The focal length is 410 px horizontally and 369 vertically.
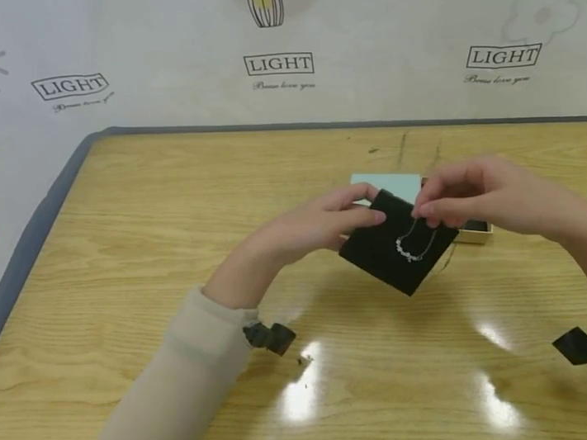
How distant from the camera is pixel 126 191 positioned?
2.063ft

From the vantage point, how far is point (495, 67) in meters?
0.533

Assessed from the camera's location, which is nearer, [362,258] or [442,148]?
[362,258]

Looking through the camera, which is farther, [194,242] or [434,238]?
[194,242]

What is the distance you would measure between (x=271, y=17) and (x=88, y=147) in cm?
37.1

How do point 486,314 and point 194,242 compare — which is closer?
point 486,314

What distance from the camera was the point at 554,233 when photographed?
11.06 inches

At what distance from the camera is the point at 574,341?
0.306 meters

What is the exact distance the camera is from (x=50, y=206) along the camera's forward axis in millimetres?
628

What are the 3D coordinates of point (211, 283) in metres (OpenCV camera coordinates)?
(-0.067, 0.059, 0.349)

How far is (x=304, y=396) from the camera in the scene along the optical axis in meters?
0.423

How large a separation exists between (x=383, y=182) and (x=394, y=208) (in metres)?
0.144

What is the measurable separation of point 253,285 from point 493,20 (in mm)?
448

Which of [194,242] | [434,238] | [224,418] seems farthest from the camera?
[194,242]

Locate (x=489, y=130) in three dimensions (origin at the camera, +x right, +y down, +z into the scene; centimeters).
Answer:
(29.1, -14.8, 59.6)

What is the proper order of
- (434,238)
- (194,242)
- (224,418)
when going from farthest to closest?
(194,242)
(224,418)
(434,238)

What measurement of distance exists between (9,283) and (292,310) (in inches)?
14.21

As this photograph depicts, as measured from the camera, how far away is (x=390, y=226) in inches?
14.99

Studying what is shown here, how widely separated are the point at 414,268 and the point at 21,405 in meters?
0.448

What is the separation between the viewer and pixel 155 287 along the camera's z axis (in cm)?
52.9

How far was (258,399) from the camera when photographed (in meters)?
0.431

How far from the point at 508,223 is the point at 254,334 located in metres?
0.228

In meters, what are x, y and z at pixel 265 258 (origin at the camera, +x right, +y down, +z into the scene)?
(-0.023, 0.035, 0.344)
